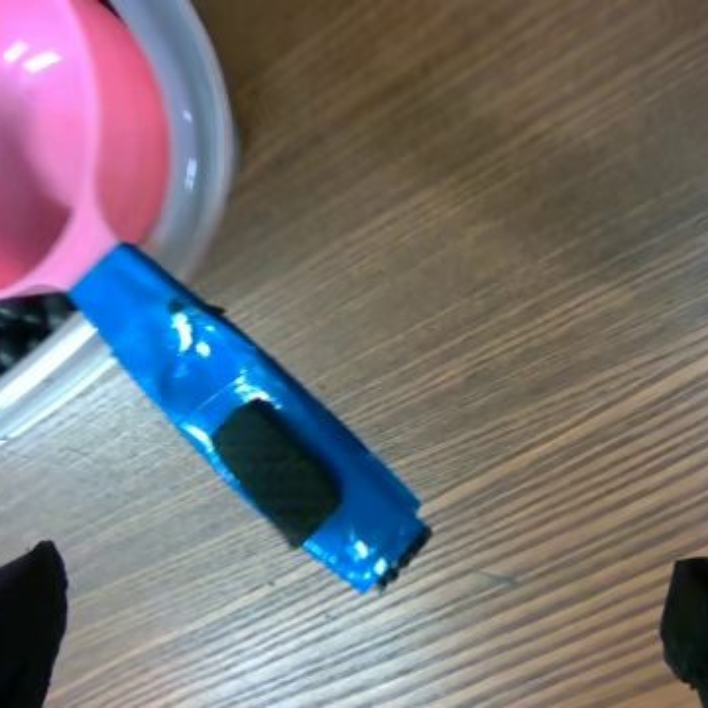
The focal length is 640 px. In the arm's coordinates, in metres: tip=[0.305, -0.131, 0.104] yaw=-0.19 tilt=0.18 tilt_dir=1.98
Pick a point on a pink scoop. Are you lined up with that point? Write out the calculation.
Pink scoop: at (12, 150)
Spot straight below the gripper: (385, 523)
Error right in the image: about -0.105 m
Error up in the image: about 0.064 m
Image right, in the arm's axes = (cos(yaw), sin(yaw)) = (cos(-0.19), sin(-0.19)) = (0.982, -0.189)
Image up, in the arm's axes = (-sin(yaw), cos(yaw)) = (0.189, 0.982)
Move = error right * image right + error up * image up = -0.105 * (0.982, -0.189) + 0.064 * (0.189, 0.982) = (-0.091, 0.083) m
Goal = tip + move = (0.305, -0.131) + (-0.091, 0.083) = (0.214, -0.048) m
Distance to move = sqrt((-0.091)^2 + 0.083^2) = 0.123 m
Lined up (within 0.02 m)? 0.123 >= 0.02, so no
